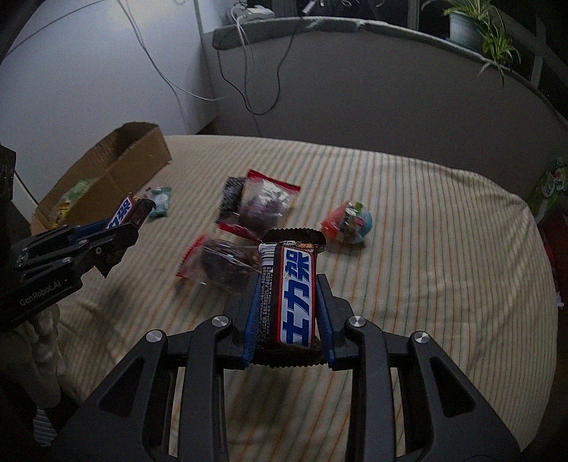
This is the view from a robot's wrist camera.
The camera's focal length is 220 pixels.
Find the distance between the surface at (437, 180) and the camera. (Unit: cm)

22.3 centimetres

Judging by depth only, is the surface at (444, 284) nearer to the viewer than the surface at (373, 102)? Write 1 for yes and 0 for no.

1

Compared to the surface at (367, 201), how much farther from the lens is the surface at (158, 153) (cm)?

5.7 centimetres

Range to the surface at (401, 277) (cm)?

16.1 centimetres

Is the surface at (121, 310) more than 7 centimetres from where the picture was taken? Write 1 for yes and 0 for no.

1

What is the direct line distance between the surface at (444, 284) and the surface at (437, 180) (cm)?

14.1 centimetres

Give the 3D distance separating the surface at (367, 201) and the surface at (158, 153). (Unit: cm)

28.9 centimetres

